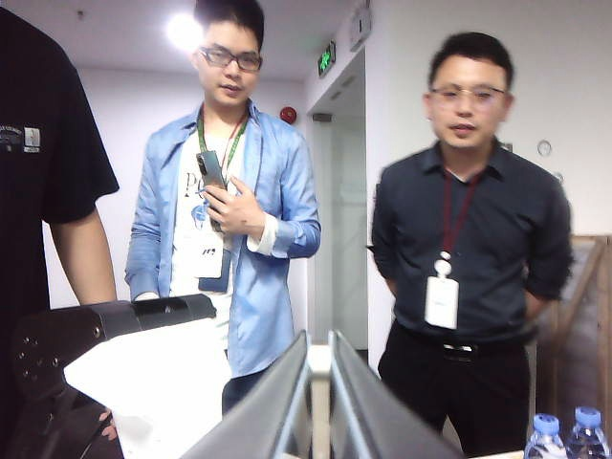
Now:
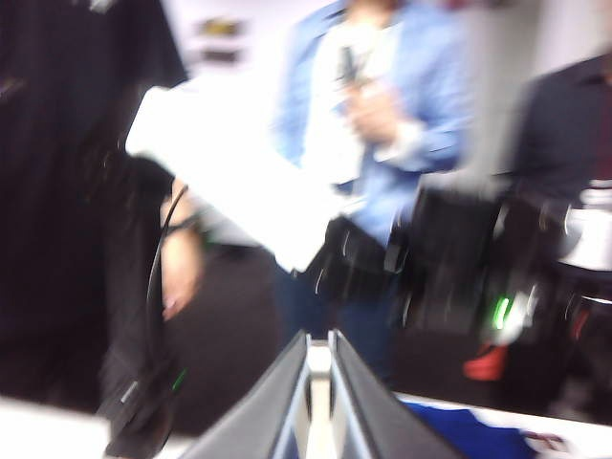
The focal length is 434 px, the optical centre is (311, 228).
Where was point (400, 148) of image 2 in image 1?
[269, 237]
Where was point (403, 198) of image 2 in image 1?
[277, 283]
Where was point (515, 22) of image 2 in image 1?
[345, 130]
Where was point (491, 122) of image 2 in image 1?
[341, 212]
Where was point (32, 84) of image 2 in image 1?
out of view
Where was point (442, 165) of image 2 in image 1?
[307, 250]
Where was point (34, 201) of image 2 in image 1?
out of view
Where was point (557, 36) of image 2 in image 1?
[380, 139]
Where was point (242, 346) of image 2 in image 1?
out of view
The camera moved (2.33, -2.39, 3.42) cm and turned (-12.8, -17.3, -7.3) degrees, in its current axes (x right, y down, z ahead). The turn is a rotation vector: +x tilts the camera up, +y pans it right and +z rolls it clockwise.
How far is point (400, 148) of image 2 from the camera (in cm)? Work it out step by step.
Same point in image 1: (269, 237)
Lens distortion: small
Corrected for the turn = (269, 237) rotated by (12.8, 17.3, 7.3) degrees = (408, 141)
Shift in x = 408 - 400 = 8 px, too small to triangulate
Depth by eye: about 90.3 cm
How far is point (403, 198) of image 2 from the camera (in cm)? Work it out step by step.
Same point in image 1: (277, 283)
Lens distortion: small
Corrected for the turn = (277, 283) rotated by (12.8, 17.3, 7.3) degrees = (409, 189)
Shift in y = 189 - 198 = -9 px, too small to triangulate
Depth by eye: about 97.6 cm
